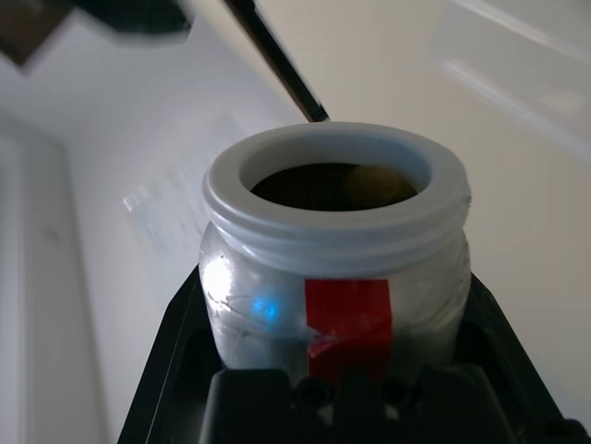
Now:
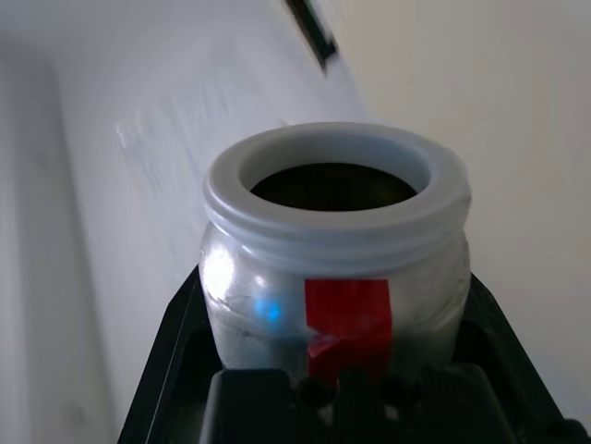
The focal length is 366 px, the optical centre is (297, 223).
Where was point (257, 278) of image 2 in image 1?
moved
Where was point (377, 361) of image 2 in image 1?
on the gripper
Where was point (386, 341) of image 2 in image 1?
on the gripper
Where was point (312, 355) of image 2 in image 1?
on the gripper
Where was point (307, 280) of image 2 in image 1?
moved
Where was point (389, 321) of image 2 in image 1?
on the gripper
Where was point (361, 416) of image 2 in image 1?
on the gripper
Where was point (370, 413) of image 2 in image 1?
on the gripper
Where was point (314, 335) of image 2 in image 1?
on the gripper
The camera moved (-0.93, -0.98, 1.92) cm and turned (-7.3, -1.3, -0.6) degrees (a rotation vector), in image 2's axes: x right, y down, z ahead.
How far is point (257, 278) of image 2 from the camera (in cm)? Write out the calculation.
Match in image 1: it moved, so can't triangulate
Depth by eye ≈ 7.3 cm
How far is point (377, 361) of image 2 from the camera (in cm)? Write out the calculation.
Match in image 1: it moves with the camera, so can't triangulate
Depth by eye ≈ 7.0 cm
